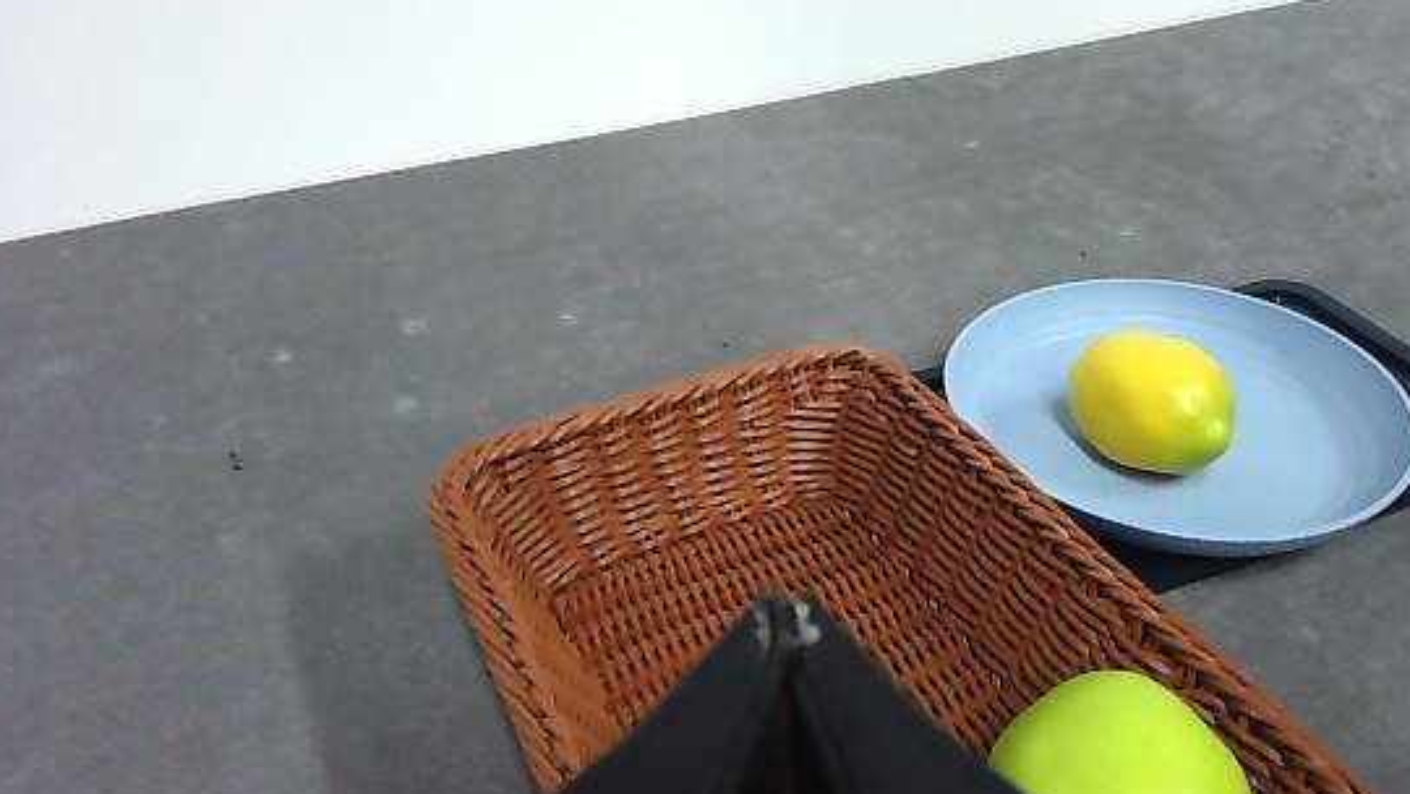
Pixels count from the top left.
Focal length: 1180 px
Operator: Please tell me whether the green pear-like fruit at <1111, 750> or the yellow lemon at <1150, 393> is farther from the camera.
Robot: the yellow lemon
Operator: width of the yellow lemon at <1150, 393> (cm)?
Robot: 6.6cm
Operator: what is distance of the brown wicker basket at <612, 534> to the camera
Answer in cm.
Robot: 46.3cm
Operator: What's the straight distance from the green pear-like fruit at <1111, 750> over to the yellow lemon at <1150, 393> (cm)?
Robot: 21.4cm
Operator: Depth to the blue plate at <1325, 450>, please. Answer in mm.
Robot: 522mm
